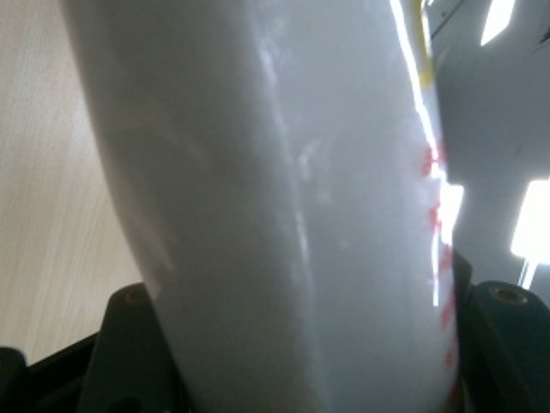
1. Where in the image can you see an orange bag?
The camera can't see the orange bag from here.
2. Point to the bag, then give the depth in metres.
column 289, row 198, 0.05m
